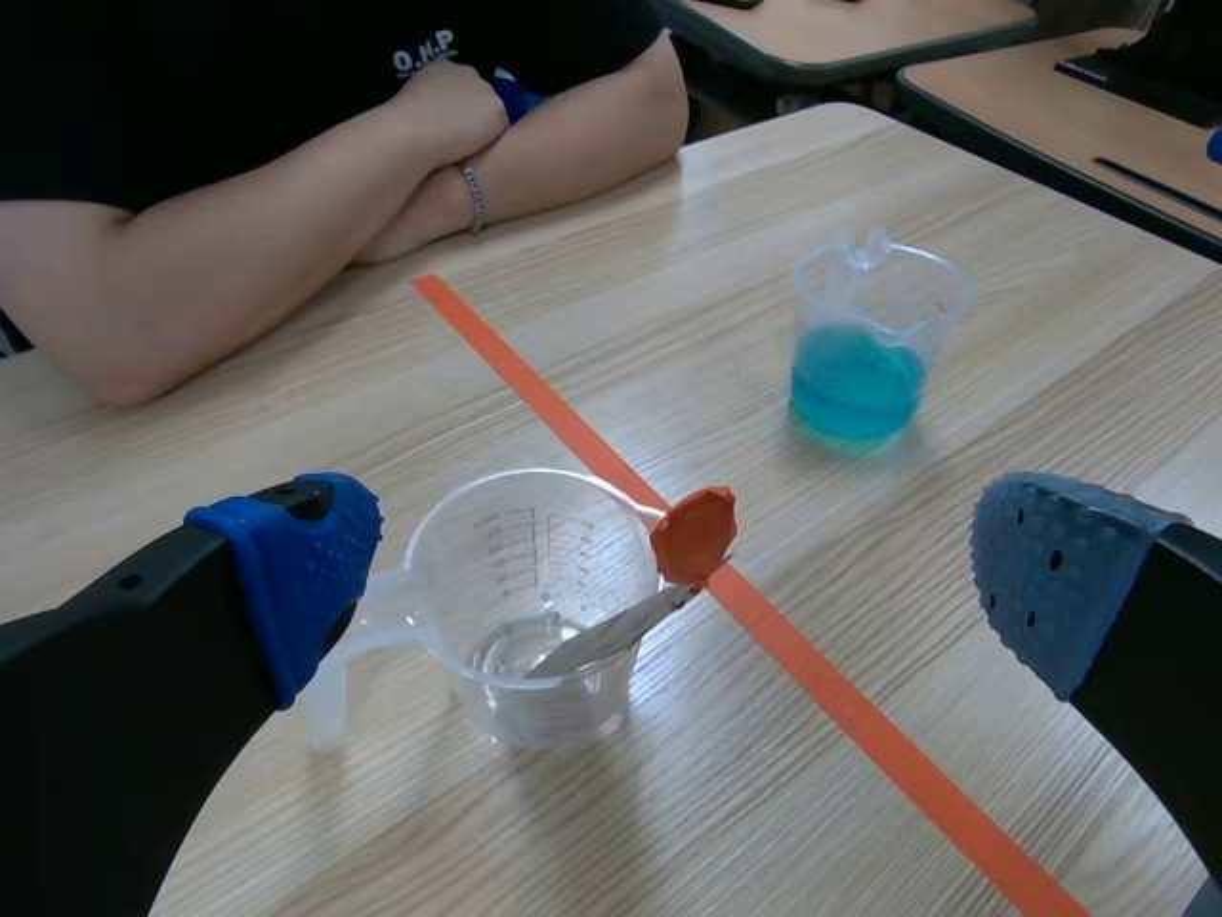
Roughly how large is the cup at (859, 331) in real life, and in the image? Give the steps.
Actual size: about 11.8 cm
Endpoints: (811, 427), (904, 245)
Size in pixels = sqrt((904 - 811)^2 + (427 - 245)^2) = 204 px
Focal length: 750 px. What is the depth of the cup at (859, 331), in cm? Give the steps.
Distance from the camera = focal length * actual size / size in pixels = 750 * 11.8 / 204 = 43.4 cm
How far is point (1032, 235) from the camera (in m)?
0.621
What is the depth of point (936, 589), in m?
0.373
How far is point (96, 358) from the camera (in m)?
0.397
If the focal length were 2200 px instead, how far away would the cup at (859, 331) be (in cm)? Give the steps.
Distance from the camera = focal length * actual size / size in pixels = 2200 * 11.8 / 204 = 127.3 cm
